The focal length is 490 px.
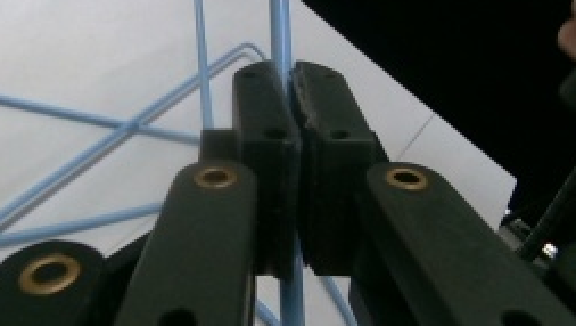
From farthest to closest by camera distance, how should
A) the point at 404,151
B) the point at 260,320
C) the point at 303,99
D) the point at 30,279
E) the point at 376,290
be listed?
the point at 404,151, the point at 260,320, the point at 303,99, the point at 376,290, the point at 30,279

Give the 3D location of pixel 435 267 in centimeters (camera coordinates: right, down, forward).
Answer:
(1.8, 1.3, 6.3)

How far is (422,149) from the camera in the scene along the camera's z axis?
1.561 feet

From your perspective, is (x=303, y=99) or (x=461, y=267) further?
(x=303, y=99)

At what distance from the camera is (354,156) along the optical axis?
0.09 m

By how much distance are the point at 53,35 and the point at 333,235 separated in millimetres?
318

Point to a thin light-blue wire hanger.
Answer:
(276, 12)

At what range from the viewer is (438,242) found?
0.07 meters

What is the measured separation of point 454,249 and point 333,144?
0.03 metres

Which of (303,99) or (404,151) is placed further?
(404,151)

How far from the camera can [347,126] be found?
92mm

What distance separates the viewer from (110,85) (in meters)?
0.33

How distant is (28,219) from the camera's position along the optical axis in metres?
0.25

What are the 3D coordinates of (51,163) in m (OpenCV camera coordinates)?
(-0.138, 0.000, 0.277)

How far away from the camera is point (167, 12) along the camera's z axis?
0.41 m

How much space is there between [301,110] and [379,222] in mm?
33

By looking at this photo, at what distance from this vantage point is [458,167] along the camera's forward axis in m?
0.49

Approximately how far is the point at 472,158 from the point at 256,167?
46.2 cm
